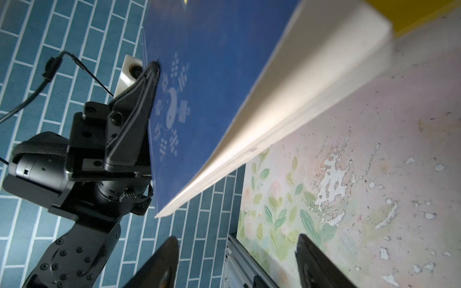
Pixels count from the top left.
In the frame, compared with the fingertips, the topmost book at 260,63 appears higher.
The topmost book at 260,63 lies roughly 0.089 meters from the fingertips.
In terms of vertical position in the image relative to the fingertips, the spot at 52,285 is further down.
